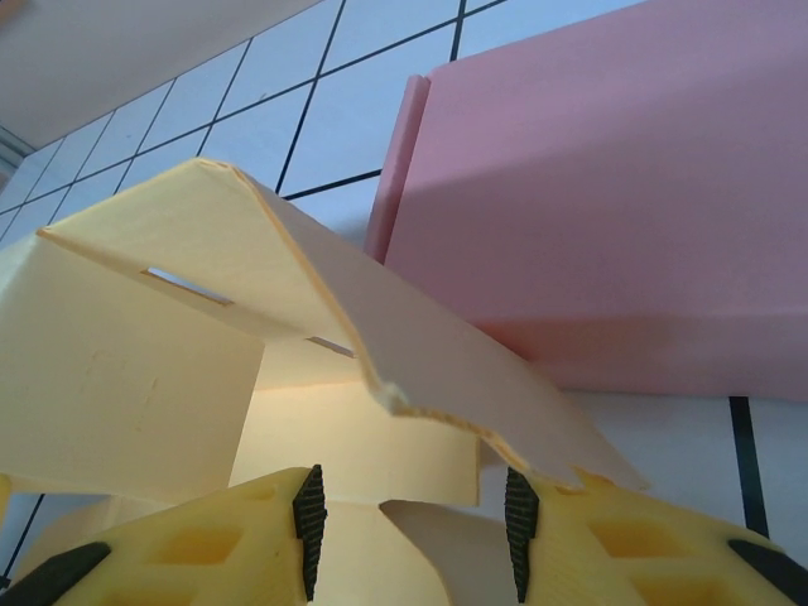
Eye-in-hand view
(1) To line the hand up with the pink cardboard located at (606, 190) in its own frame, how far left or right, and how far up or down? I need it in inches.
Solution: Shift 1.8in to the right and 1.8in up.
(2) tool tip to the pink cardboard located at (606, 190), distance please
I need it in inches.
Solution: Around 3.2in to the pink cardboard located at (606, 190).
